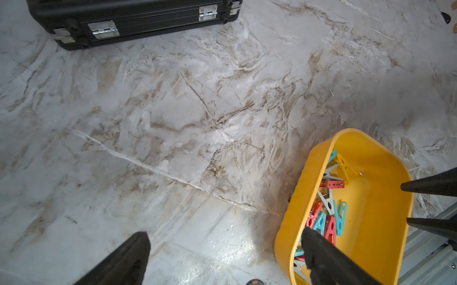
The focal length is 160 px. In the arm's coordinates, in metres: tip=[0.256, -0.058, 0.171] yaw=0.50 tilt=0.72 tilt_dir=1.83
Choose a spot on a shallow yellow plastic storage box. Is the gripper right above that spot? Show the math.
Shallow yellow plastic storage box: at (372, 241)
Where the gripper would land: (205, 205)
Gap right in the picture ≈ 0.279 m
Gap up in the picture ≈ -0.060 m
Picture right, in the arm's axes = (cos(yaw), sin(yaw)) = (cos(0.50), sin(0.50)) = (0.878, 0.479)
Picture up, in the arm's axes = (-sin(yaw), cos(yaw)) = (-0.479, 0.878)
Move = gap right · picture right + gap up · picture up = 0.279 · (0.878, 0.479) + (-0.060) · (-0.479, 0.878) = (0.274, 0.081) m
Goal = tip + move = (0.256, -0.058) + (0.274, 0.081) = (0.530, 0.023) m
Length of the move = √(0.274² + 0.081²) = 0.286 m
Lined up (within 0.02 m)? 0.286 ≥ 0.02, so no
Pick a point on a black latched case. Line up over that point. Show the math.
Black latched case: at (83, 24)
Where the gripper would land: (205, 205)
Gap right in the picture ≈ -0.168 m
Gap up in the picture ≈ 0.223 m
Picture right, in the arm's axes = (cos(yaw), sin(yaw)) = (cos(0.50), sin(0.50)) = (0.878, 0.479)
Picture up, in the arm's axes = (-sin(yaw), cos(yaw)) = (-0.479, 0.878)
Move = gap right · picture right + gap up · picture up = -0.168 · (0.878, 0.479) + 0.223 · (-0.479, 0.878) = (-0.254, 0.115) m
Goal = tip + move = (0.256, -0.058) + (-0.254, 0.115) = (0.002, 0.057) m
Length of the move = √((-0.254)² + 0.115²) = 0.279 m
Lined up before moving (within 0.02 m)? 0.279 ≥ 0.02, so no
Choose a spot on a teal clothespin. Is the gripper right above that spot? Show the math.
Teal clothespin: at (340, 216)
Where the gripper would land: (205, 205)
Gap right in the picture ≈ 0.242 m
Gap up in the picture ≈ -0.024 m
Picture right, in the arm's axes = (cos(yaw), sin(yaw)) = (cos(0.50), sin(0.50)) = (0.878, 0.479)
Picture up, in the arm's axes = (-sin(yaw), cos(yaw)) = (-0.479, 0.878)
Move = gap right · picture right + gap up · picture up = 0.242 · (0.878, 0.479) + (-0.024) · (-0.479, 0.878) = (0.224, 0.095) m
Goal = tip + move = (0.256, -0.058) + (0.224, 0.095) = (0.480, 0.037) m
Length of the move = √(0.224² + 0.095²) = 0.243 m
Lined up (within 0.02 m)? 0.243 ≥ 0.02, so no
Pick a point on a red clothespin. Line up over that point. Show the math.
Red clothespin: at (318, 206)
Where the gripper would land: (205, 205)
Gap right in the picture ≈ 0.193 m
Gap up in the picture ≈ -0.006 m
Picture right, in the arm's axes = (cos(yaw), sin(yaw)) = (cos(0.50), sin(0.50)) = (0.878, 0.479)
Picture up, in the arm's axes = (-sin(yaw), cos(yaw)) = (-0.479, 0.878)
Move = gap right · picture right + gap up · picture up = 0.193 · (0.878, 0.479) + (-0.006) · (-0.479, 0.878) = (0.172, 0.087) m
Goal = tip + move = (0.256, -0.058) + (0.172, 0.087) = (0.428, 0.029) m
Length of the move = √(0.172² + 0.087²) = 0.193 m
Lined up before moving (within 0.02 m)? 0.193 ≥ 0.02, so no
